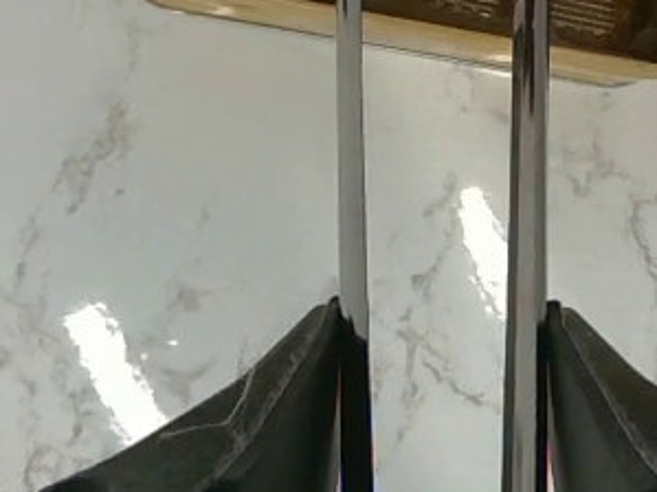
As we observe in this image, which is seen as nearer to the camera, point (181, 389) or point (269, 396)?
point (269, 396)

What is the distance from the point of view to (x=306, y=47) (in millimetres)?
283

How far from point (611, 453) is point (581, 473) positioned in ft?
0.066

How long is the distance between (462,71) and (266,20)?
0.214ft

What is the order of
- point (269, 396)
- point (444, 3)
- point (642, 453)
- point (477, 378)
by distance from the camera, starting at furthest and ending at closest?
1. point (477, 378)
2. point (444, 3)
3. point (269, 396)
4. point (642, 453)

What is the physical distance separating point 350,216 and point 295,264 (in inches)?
0.96

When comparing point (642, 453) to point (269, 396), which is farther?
point (269, 396)

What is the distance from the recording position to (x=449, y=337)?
0.291 m

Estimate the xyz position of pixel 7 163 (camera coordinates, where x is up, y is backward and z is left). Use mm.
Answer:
(27, -294, 103)

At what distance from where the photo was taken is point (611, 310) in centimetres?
28.6

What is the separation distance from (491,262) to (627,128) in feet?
0.213

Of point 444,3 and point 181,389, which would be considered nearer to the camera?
point 444,3

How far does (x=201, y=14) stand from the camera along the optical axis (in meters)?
0.284

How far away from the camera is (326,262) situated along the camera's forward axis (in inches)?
11.46

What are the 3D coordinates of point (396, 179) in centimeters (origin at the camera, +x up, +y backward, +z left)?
(2.2, -28.6, -2.3)

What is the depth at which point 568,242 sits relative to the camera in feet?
0.934

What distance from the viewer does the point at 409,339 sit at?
292 mm

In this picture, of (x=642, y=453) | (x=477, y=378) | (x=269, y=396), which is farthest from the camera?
(x=477, y=378)

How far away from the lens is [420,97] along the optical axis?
0.282 metres

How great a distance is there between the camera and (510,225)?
284 millimetres

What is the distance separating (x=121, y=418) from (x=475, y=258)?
0.426 ft

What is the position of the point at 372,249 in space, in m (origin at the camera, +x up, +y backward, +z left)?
(-0.001, -0.289, -0.015)

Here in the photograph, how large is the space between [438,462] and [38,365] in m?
0.137
